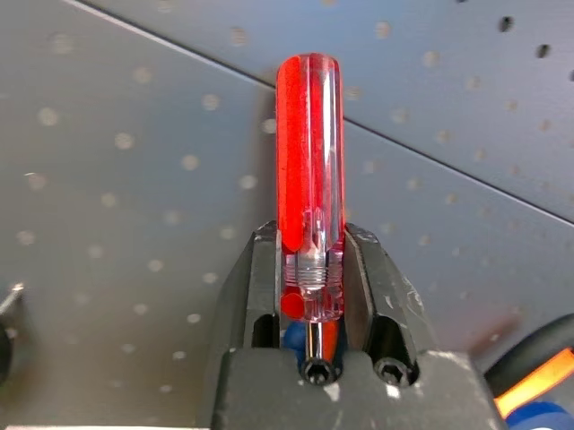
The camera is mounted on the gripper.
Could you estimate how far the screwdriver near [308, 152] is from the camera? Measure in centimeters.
Approximately 11.0 cm

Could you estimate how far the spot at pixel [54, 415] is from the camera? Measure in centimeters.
Approximately 17.3 cm

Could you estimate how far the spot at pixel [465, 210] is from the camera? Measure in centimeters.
Approximately 17.9 cm

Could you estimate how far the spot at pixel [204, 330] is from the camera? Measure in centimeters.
Approximately 17.2 cm

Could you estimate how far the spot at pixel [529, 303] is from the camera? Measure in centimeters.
Approximately 22.8 cm

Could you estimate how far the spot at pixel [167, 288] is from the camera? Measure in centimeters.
Approximately 15.7 cm

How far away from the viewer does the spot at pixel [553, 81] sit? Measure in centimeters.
Approximately 15.8 cm

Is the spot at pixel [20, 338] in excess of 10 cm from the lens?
Yes

